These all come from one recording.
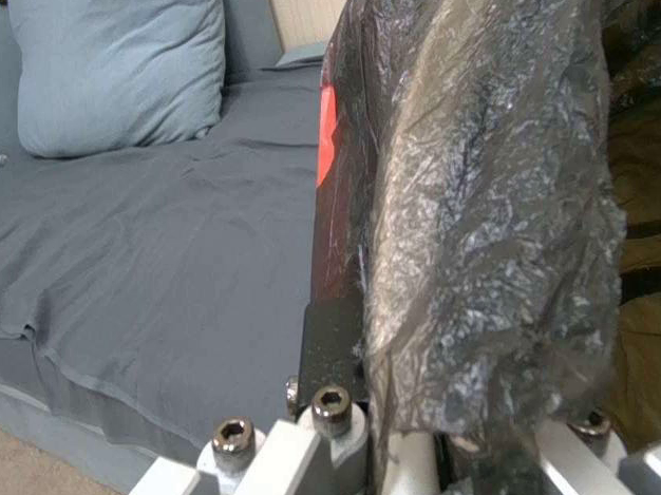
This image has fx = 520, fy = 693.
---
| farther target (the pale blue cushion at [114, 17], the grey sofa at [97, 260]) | The pale blue cushion. |
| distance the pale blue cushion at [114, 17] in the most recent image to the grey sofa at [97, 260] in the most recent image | 45.8 cm. |
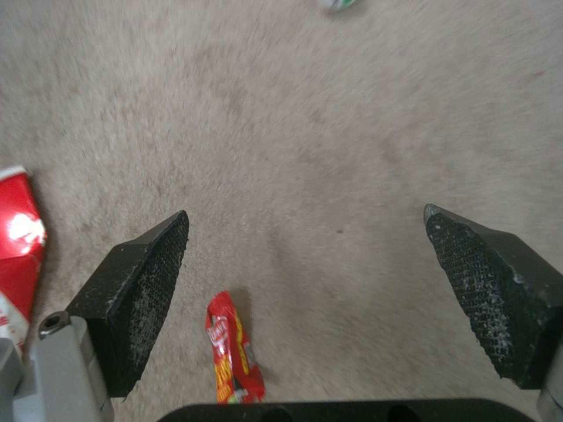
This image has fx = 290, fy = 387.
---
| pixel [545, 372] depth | 7.4 cm. |
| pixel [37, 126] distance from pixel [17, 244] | 7.3 cm. |
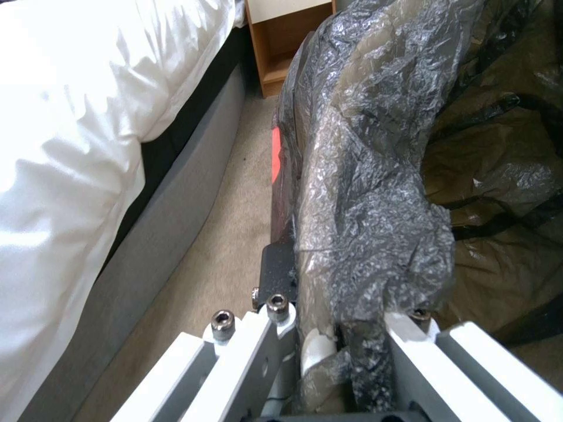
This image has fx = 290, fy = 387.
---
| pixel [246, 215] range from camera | 86.2 cm. |
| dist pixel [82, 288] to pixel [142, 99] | 31.0 cm. |
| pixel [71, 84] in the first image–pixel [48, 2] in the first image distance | 16.4 cm. |
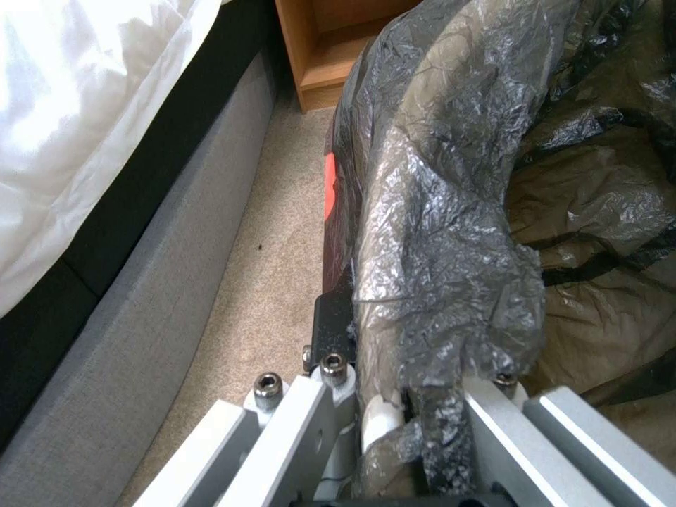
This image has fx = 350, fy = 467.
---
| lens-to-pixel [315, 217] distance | 71.9 cm. |
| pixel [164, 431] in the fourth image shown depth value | 54.1 cm. |
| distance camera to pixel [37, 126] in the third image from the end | 22.6 cm. |
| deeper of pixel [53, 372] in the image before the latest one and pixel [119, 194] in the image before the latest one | Pixel [119, 194] in the image before the latest one. |
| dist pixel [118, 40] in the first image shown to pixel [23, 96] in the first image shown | 33.8 cm. |
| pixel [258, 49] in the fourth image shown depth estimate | 75.9 cm. |
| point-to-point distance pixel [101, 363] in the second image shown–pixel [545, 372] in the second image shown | 11.8 cm. |
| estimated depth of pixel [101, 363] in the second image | 7.6 cm. |
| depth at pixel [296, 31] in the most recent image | 86.6 cm. |
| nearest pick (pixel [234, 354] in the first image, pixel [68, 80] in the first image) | Pixel [234, 354] in the first image. |
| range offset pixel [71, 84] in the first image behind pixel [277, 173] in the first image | 30.7 cm. |
